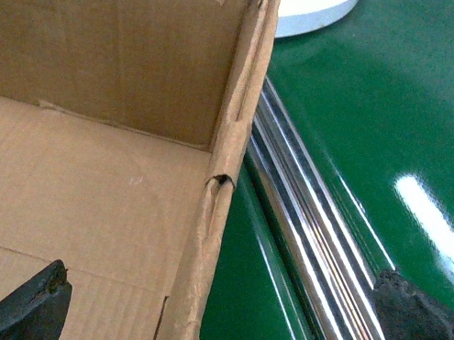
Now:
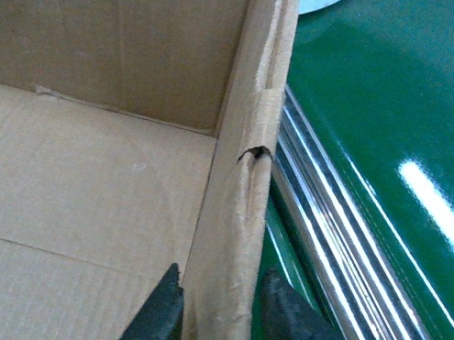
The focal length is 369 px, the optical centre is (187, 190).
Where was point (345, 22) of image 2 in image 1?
[339, 42]
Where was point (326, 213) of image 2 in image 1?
[316, 228]
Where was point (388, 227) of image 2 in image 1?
[375, 243]
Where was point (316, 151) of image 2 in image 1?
[308, 168]
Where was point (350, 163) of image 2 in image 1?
[341, 180]
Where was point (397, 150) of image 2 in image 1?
[388, 168]
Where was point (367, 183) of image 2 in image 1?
[356, 200]
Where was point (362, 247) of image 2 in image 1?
[349, 263]
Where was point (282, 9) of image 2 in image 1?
[258, 45]
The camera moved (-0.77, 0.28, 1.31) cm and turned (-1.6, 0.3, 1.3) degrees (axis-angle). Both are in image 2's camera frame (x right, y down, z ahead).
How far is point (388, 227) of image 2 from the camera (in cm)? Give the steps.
In image 1: (375, 243)
Lens distortion: small
With the camera's turn undone = (375, 243) rotated by (1.6, -0.3, -1.3) degrees = (373, 228)
Parallax in x = 373 - 388 = -15 px
Pixels from centre = 373 - 187 = 186 px
Depth = (focal length · move right - pixels from centre · move ahead) / parallax = (369 · (-0.77) - 186 · 1.31) / (-15) = (-284.13 - 243.66) / (-15) = -527.79 / (-15) = 35.2 cm
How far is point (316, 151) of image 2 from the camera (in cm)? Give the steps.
In image 1: (308, 168)
Lens distortion: small
With the camera's turn undone = (308, 168) rotated by (1.6, -0.3, -1.3) degrees = (305, 155)
Parallax in x = 305 - 316 = -11 px
Pixels from centre = 305 - 187 = 118 px
Depth = (focal length · move right - pixels from centre · move ahead) / parallax = (369 · (-0.77) - 118 · 1.31) / (-11) = (-284.13 - 154.58) / (-11) = -438.71 / (-11) = 39.9 cm
